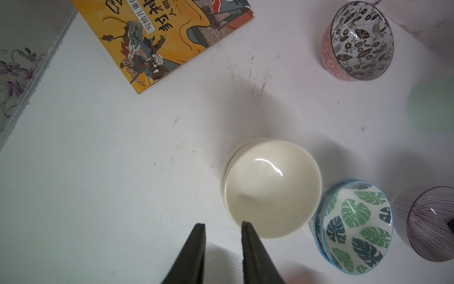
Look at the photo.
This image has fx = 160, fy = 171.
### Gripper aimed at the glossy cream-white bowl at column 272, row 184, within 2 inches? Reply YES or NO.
NO

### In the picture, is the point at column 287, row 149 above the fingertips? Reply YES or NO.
YES

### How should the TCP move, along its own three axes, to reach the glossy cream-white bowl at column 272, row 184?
right by 2.8 inches, then down by 2.9 inches, then forward by 4.8 inches

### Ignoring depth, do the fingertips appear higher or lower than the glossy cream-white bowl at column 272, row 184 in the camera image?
lower

